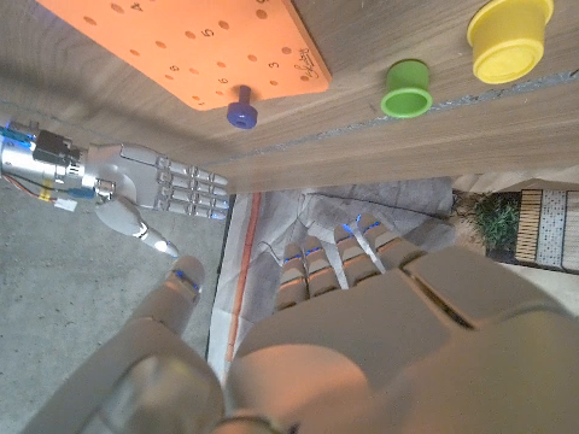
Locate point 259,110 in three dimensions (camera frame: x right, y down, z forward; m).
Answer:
(-0.040, -0.138, 0.392)

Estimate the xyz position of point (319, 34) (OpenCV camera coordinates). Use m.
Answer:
(0.027, -0.150, 0.242)

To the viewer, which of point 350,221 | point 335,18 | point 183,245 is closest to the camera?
point 335,18

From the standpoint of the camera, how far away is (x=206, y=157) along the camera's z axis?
0.639 m

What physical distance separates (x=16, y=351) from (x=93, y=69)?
27.52 inches

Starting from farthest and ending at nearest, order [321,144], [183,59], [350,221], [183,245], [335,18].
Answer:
[183,245] → [350,221] → [321,144] → [183,59] → [335,18]

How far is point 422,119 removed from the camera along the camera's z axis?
13.50 inches

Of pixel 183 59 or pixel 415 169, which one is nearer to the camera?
pixel 183 59

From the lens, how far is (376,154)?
476mm

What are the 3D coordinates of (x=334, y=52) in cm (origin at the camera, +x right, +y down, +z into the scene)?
(4.5, -14.6, 26.0)

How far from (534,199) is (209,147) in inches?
23.78

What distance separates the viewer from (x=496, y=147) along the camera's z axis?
0.378 metres

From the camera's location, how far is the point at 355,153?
48.6 cm

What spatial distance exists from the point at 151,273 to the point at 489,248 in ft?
3.003

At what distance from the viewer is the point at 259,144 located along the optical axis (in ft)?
1.682

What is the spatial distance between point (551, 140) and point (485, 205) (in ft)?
0.491

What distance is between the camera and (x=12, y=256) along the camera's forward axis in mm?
697

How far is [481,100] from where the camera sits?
284 mm

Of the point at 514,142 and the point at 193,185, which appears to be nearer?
the point at 514,142

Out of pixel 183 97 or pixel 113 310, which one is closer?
pixel 183 97

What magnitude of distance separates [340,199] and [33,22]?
0.572 m

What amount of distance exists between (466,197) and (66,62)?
63.5 centimetres

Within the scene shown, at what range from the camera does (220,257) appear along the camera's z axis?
3.422 feet
